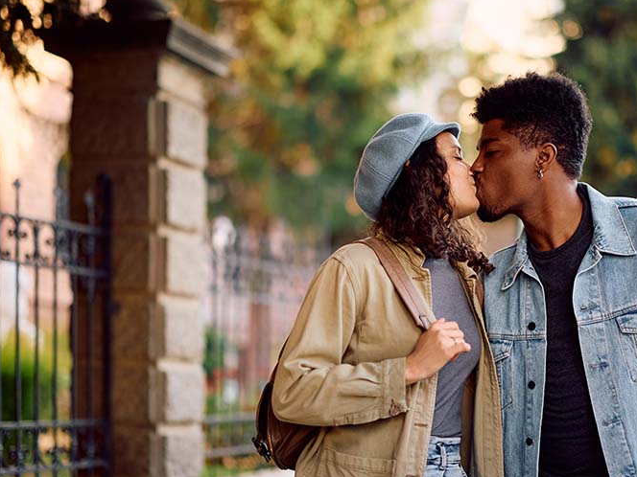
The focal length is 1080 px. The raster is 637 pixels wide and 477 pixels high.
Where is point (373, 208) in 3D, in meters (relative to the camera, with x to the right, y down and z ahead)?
(0.18, -0.10, 3.43)

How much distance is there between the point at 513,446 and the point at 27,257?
365 centimetres

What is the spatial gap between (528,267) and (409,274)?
47 cm

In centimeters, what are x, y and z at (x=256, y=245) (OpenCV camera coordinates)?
(-52, 6, 904)

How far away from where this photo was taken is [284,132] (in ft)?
69.8

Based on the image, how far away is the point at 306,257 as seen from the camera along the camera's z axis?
10.4 meters

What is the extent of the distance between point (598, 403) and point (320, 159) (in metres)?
18.8

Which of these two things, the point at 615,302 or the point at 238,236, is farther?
the point at 238,236

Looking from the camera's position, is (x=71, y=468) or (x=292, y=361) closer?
(x=292, y=361)

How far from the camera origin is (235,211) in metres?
22.3

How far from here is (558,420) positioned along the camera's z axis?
11.1ft

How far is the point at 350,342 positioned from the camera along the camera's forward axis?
10.6ft

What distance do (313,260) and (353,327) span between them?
24.8 ft

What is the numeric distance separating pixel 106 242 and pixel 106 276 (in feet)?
0.68

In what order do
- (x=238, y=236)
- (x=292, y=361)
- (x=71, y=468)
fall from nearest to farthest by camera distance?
1. (x=292, y=361)
2. (x=71, y=468)
3. (x=238, y=236)

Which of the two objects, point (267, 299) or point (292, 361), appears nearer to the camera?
point (292, 361)

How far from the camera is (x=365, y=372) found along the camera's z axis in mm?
3078

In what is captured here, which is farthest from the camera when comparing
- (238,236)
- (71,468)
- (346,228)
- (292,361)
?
(346,228)

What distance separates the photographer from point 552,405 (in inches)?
134

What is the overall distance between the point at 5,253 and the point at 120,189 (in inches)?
38.2

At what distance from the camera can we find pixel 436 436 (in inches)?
126

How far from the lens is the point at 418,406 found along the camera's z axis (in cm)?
311

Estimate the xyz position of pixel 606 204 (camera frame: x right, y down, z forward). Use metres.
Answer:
(0.94, -0.11, 3.51)
